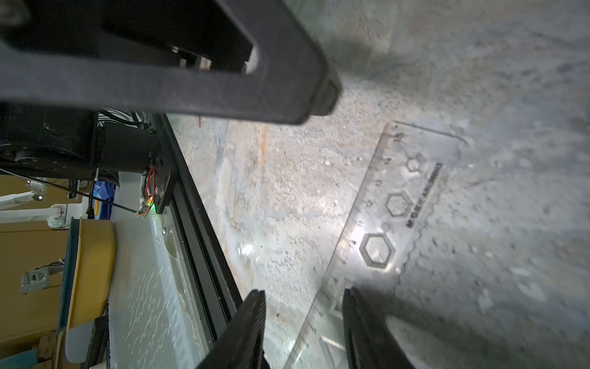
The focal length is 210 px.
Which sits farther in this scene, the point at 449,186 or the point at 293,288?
the point at 293,288

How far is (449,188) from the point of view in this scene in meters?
0.07

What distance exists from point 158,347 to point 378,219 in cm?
32.5

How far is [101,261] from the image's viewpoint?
1.610 feet

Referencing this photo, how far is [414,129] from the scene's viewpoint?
8.2cm

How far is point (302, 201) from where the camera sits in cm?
11.8

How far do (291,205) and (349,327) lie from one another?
2.45 inches

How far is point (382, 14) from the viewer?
0.09 m

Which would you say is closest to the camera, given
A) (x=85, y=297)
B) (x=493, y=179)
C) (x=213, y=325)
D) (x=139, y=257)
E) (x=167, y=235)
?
(x=493, y=179)

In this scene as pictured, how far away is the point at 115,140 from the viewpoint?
275 mm

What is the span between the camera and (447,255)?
0.07 meters

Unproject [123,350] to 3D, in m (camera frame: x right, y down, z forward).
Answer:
(-0.330, 0.292, 0.385)

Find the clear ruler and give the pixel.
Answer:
(392, 204)

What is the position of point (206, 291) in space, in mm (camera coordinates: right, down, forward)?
(-84, 91, 184)

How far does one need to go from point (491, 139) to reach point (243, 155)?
14.0cm

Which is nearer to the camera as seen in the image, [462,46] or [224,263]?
[462,46]

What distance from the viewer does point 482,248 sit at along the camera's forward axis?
0.07 meters

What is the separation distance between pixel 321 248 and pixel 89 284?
664mm
